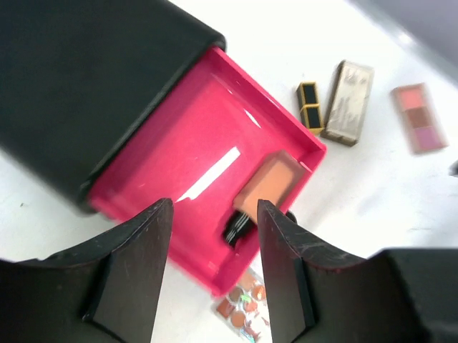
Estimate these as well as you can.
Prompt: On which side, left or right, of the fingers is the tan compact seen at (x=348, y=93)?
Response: Right.

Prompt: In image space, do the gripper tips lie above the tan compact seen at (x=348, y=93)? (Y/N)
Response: N.

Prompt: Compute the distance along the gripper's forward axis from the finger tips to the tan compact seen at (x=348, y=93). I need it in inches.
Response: 11.0 inches.

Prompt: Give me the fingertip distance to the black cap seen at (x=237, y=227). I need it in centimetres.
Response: 11.6 centimetres.

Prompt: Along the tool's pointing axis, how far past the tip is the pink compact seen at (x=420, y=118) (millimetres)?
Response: 259 millimetres.

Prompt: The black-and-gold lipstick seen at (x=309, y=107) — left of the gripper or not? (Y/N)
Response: N.

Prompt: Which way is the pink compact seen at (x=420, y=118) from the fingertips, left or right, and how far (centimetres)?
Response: 30.6 centimetres right.

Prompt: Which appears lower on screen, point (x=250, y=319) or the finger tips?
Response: Point (x=250, y=319).

